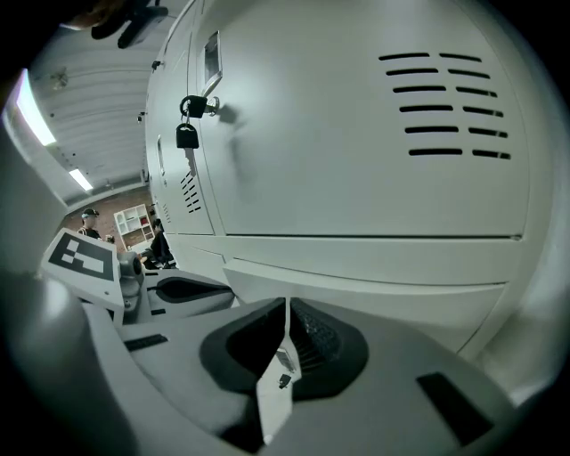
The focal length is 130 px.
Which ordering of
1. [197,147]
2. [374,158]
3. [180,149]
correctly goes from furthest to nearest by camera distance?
[180,149] → [197,147] → [374,158]

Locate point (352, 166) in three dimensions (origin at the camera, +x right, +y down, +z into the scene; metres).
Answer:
(0.034, -0.033, 0.063)

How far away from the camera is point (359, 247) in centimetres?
7.5

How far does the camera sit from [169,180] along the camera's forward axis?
23.6 cm

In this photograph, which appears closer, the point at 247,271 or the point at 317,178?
the point at 317,178

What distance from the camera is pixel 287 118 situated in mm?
70

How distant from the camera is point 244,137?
0.303 feet

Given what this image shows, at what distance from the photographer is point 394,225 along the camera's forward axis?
0.060 m

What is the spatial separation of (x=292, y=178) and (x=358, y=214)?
46 mm

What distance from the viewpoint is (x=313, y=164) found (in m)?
0.074

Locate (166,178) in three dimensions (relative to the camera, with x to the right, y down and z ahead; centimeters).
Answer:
(-29.7, -12.7, 25.2)

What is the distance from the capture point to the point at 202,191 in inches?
6.15

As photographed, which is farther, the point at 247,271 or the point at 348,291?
the point at 247,271

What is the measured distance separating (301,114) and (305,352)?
0.156 m

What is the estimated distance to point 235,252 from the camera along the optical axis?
0.157m

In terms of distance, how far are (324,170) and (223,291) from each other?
0.552 ft

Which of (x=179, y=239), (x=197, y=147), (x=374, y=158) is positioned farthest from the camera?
(x=179, y=239)

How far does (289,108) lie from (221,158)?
82 mm

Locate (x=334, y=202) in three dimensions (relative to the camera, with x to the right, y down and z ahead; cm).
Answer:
(2.7, -1.6, 7.5)

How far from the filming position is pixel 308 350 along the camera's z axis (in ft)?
0.237

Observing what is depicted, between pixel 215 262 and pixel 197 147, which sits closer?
pixel 197 147

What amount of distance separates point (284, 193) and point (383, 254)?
7.3cm
